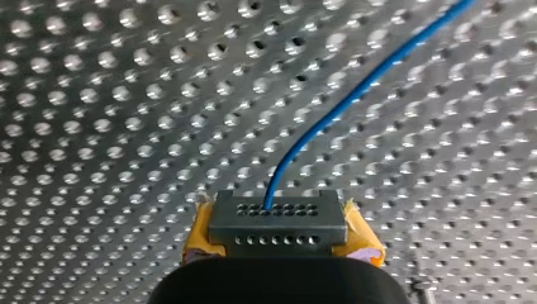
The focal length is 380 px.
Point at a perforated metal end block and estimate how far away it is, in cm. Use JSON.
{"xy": [299, 229], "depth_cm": 11.1}
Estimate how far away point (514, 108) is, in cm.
20.1
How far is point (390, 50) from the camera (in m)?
0.188
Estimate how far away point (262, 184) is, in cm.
25.0
